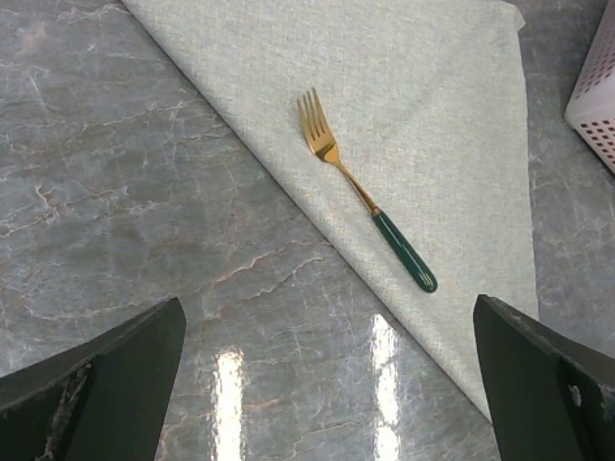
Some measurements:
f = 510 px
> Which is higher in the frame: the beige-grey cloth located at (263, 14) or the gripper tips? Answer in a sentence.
The beige-grey cloth located at (263, 14) is higher in the frame.
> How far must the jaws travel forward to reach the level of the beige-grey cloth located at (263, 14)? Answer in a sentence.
In the gripper's forward direction, the gap from the tips to the beige-grey cloth measures 296 mm.
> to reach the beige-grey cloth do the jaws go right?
no
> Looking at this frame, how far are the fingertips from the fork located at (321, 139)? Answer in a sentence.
The fork is located 260 mm from the end effector's fingertips.
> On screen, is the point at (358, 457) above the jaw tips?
No.
